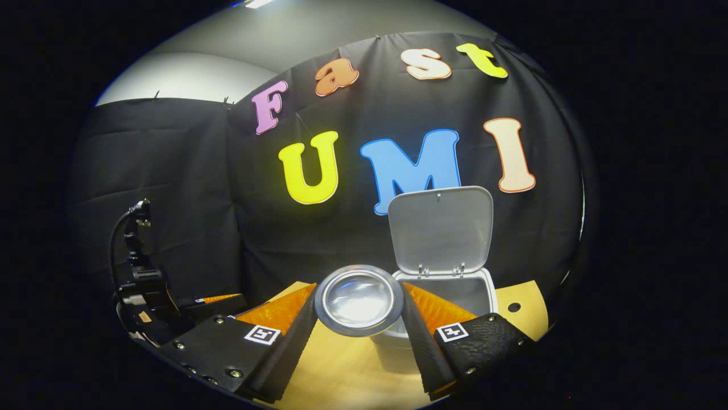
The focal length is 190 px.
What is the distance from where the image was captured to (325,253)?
740 millimetres

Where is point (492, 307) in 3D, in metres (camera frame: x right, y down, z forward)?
(0.207, 0.174, 0.188)

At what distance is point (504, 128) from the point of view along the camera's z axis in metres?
0.429

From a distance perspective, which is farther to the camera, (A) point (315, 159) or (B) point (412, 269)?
(A) point (315, 159)

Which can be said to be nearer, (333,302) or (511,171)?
(333,302)

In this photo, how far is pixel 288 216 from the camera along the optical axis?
0.749 m

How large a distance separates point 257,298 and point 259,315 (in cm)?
117.8

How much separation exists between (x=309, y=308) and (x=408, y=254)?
293 mm

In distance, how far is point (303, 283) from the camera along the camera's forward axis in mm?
752

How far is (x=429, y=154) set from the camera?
0.542m

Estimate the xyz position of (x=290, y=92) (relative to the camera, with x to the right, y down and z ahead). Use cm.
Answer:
(-33.5, -62.9, 64.1)

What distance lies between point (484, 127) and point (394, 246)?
1.813 ft

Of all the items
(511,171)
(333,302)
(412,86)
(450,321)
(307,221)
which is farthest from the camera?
(307,221)

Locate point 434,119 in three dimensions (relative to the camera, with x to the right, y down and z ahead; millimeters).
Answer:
(253, -353, 518)

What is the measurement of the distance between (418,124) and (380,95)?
204mm

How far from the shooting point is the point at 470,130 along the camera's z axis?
484 mm

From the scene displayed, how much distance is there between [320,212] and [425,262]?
0.472 m

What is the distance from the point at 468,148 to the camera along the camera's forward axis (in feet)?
1.641

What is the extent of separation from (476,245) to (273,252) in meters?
0.878

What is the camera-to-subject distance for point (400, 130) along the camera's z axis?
565 mm

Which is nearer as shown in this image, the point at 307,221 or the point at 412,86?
the point at 412,86

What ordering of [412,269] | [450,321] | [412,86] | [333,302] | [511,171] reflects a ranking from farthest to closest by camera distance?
[412,86] → [511,171] → [412,269] → [333,302] → [450,321]

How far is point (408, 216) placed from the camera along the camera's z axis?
0.324 meters
